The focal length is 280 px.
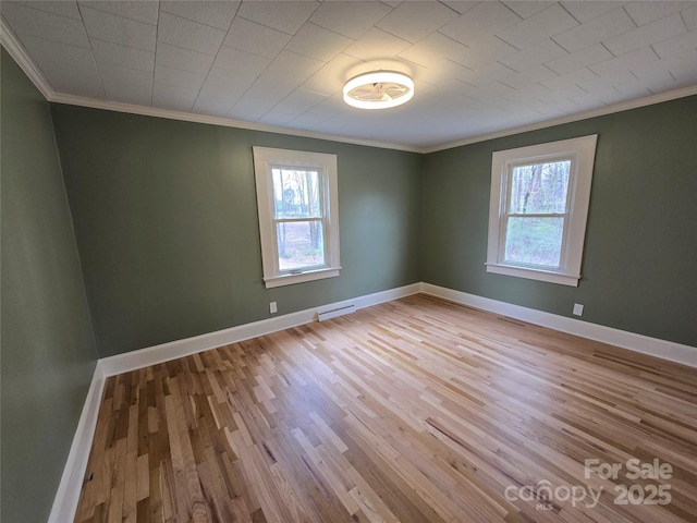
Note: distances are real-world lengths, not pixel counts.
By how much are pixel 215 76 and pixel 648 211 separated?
380 centimetres

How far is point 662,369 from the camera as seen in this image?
7.93 ft

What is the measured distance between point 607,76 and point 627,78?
0.20m

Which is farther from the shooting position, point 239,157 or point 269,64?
point 239,157

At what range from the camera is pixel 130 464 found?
1.63 meters

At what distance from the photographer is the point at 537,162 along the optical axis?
327 cm

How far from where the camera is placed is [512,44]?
5.19 ft

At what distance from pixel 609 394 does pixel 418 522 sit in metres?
1.87

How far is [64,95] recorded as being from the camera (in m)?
2.11

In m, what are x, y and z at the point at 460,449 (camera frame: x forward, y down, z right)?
(1.68, 1.12, 0.67)

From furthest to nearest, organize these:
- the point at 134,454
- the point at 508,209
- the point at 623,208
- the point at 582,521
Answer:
1. the point at 508,209
2. the point at 623,208
3. the point at 134,454
4. the point at 582,521

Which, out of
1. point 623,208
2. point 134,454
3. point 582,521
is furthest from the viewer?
point 623,208

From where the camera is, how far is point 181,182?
105 inches

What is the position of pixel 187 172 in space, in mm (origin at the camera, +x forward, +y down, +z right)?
(2703, -856, -1549)

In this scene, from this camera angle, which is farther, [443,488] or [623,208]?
[623,208]

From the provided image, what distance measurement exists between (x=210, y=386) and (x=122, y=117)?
2393 millimetres

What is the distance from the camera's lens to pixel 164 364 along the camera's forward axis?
272cm

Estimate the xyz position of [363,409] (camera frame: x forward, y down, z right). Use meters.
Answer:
(2.05, 1.08, 0.11)

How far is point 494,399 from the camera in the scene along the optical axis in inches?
83.1

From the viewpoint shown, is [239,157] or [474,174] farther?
[474,174]

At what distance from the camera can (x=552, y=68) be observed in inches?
73.3

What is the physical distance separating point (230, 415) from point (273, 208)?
2111 millimetres

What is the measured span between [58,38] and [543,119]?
3.93 meters
